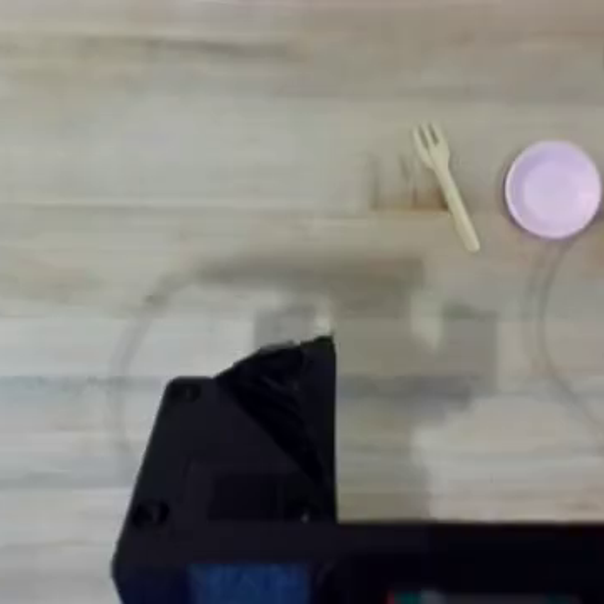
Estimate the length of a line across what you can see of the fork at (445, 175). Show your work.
True size ≈ 10.7 cm
Opposite edges: (420, 124), (479, 241)
Size in pixels = √((479 - 420)² + (241 - 124)²) = 131 px
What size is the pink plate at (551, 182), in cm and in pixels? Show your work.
True size ≈ 7.8 cm
Opposite edges: (553, 141), (553, 237)
Size in pixels = 237 - 141 = 96 px
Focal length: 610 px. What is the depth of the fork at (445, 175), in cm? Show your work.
Depth = focal length × true size / size in pixels = 610 × 10.7 / 131 = 49.8 cm
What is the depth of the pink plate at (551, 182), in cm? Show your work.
Depth = focal length × true size / size in pixels = 610 × 7.8 / 96 = 49.6 cm
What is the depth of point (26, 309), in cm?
48.3
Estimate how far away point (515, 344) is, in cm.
50.7
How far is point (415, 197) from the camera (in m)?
0.501
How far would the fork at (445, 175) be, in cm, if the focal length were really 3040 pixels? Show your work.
Depth = focal length × true size / size in pixels = 3040 × 10.7 / 131 = 248.3 cm
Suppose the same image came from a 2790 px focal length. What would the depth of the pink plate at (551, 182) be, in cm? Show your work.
Depth = focal length × true size / size in pixels = 2790 × 7.8 / 96 = 226.7 cm
